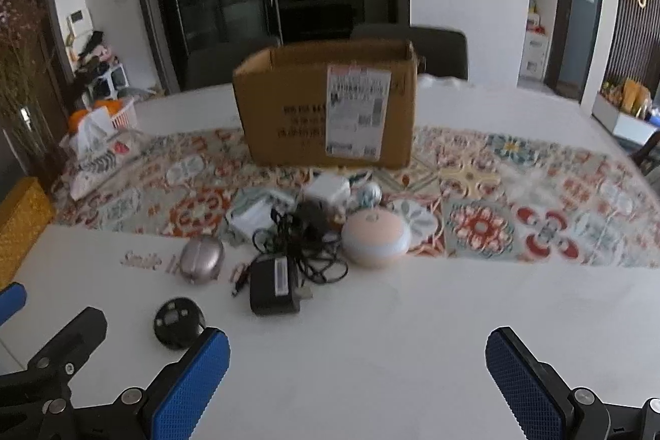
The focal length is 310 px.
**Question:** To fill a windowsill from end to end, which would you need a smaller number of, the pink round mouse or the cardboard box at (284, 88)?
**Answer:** The cardboard box

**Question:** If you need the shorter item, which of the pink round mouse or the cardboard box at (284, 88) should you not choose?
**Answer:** The cardboard box

